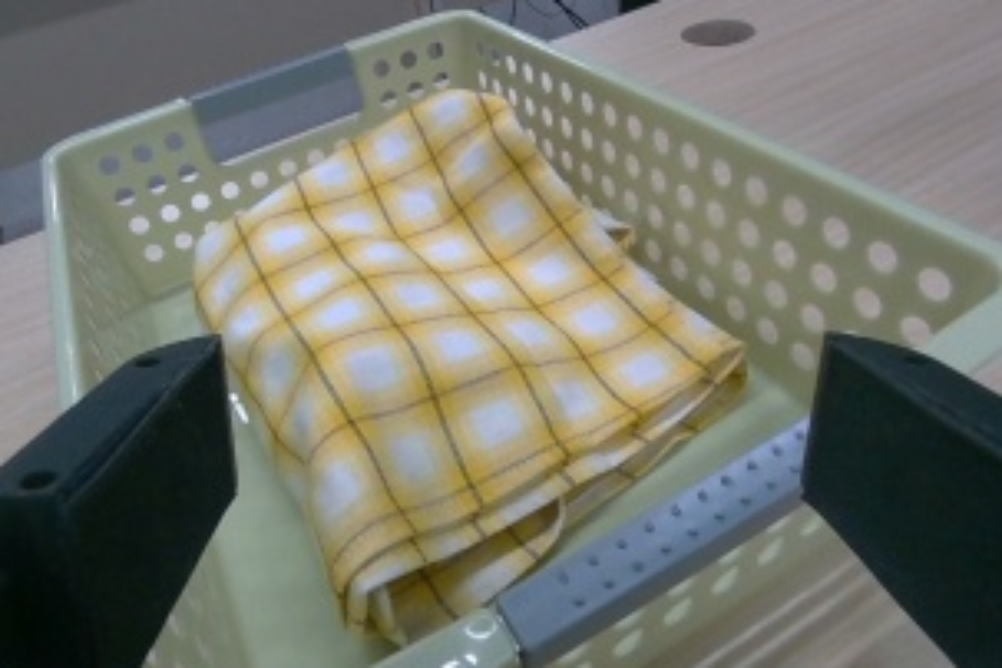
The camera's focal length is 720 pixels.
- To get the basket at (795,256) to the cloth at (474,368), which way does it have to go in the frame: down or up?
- down
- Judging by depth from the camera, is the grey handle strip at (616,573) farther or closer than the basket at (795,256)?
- closer
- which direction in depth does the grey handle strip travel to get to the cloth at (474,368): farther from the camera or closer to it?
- farther
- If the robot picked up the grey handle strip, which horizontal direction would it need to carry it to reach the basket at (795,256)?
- right
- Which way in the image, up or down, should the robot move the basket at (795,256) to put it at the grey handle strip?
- down
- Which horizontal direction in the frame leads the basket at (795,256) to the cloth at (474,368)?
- left
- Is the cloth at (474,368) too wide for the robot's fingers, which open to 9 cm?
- yes
